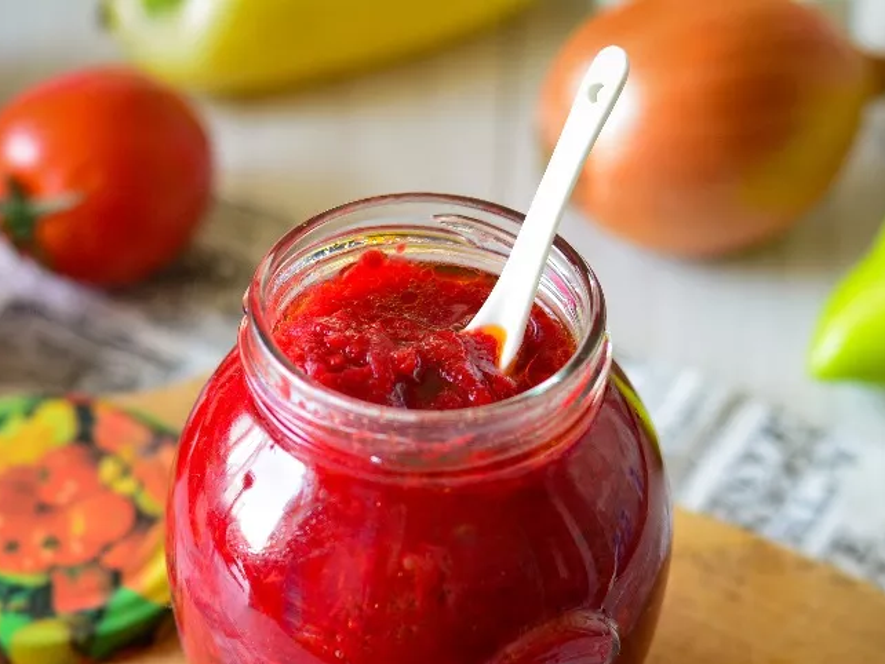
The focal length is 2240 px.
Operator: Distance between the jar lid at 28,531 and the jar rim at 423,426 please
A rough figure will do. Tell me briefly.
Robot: Close to 15 cm.
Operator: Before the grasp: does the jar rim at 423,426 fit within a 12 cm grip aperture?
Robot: Yes
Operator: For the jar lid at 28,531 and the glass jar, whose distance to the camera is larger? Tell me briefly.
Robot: It's the jar lid.
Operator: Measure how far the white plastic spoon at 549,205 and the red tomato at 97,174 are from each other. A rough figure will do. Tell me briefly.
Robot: Best guess: 20 cm.
